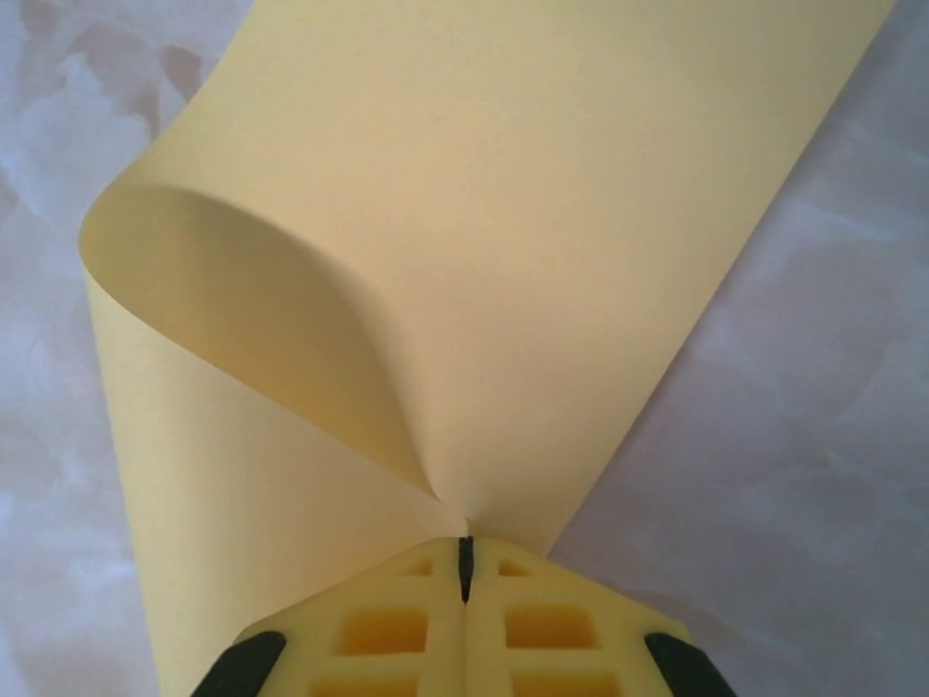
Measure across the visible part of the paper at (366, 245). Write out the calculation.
Physical size ≈ 10.0 cm
Edge pixels: (174, 123), (634, 416)
Apparent size = √((634 − 174)² + (416 − 123)²) = 545 px
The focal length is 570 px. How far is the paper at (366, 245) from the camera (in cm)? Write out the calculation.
Depth = focal length × physical size ÷ apparent size = 570 × 10.0 ÷ 545 = 10.5 cm
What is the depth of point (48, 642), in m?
0.11
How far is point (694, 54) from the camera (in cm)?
8.9
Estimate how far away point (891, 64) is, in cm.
8.5
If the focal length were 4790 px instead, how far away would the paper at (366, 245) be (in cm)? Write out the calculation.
Depth = focal length × physical size ÷ apparent size = 4790 × 10.0 ÷ 545 = 87.9 cm
